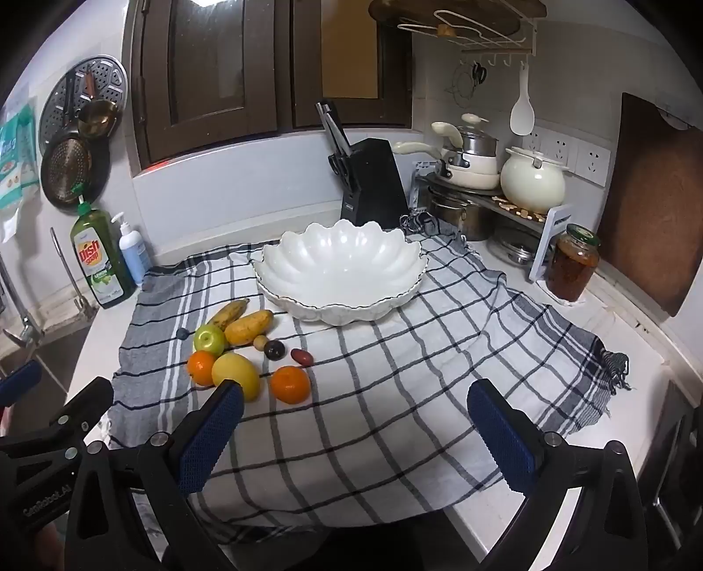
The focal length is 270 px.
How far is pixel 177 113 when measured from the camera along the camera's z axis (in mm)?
421

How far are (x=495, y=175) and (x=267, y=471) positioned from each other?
72.9 cm

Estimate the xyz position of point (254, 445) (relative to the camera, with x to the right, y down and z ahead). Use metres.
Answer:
(-0.112, 0.159, 0.256)

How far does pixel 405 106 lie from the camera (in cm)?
65.6

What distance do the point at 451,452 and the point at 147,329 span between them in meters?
0.52

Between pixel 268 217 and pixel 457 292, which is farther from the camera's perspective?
pixel 268 217

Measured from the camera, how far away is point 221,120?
469 millimetres

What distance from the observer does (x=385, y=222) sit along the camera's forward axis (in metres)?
0.65

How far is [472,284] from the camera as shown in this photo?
478mm

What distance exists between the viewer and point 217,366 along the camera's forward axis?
0.926ft

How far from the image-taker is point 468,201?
0.57 metres

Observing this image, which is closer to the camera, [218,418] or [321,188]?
[218,418]

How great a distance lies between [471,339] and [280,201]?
21.17 inches

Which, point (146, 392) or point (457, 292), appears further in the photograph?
point (457, 292)

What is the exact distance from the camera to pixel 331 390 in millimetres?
318

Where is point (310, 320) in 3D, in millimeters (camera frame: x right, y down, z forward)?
(-64, 26, 380)

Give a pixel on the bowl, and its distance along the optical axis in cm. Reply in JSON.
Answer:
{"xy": [341, 272], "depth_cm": 51.2}

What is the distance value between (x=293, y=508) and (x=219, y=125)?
72.1 centimetres
